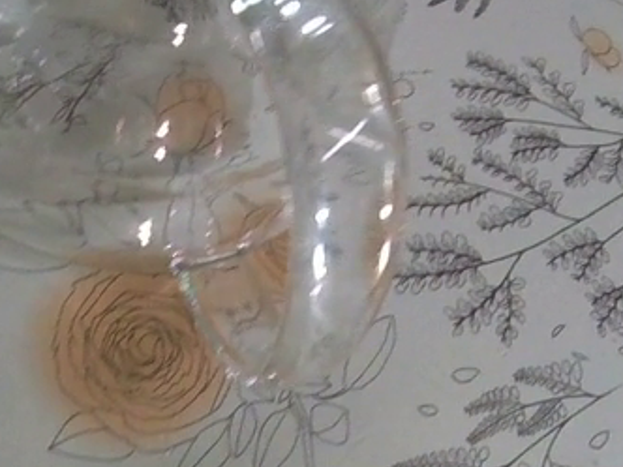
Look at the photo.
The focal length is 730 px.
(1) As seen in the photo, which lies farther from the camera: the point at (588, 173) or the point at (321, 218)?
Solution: The point at (588, 173) is more distant.
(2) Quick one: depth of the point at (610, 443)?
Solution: Its depth is about 17.6 centimetres.
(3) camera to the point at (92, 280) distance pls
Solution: Estimated at 14.8 centimetres.
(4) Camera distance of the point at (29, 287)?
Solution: I'd estimate 14.3 centimetres.
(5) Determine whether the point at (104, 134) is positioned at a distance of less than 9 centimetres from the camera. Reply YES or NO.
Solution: NO
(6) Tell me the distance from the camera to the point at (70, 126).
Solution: Somewhere near 16.0 centimetres.
